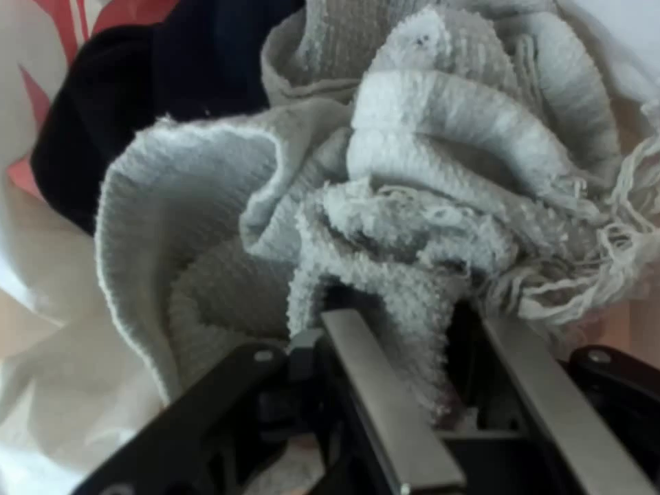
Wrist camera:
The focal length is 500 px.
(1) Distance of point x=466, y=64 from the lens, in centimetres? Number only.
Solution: 12.3
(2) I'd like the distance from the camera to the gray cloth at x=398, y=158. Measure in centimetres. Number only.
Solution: 12.0
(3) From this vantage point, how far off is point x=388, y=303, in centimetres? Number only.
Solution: 12.1
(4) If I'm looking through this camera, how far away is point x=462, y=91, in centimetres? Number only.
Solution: 11.8
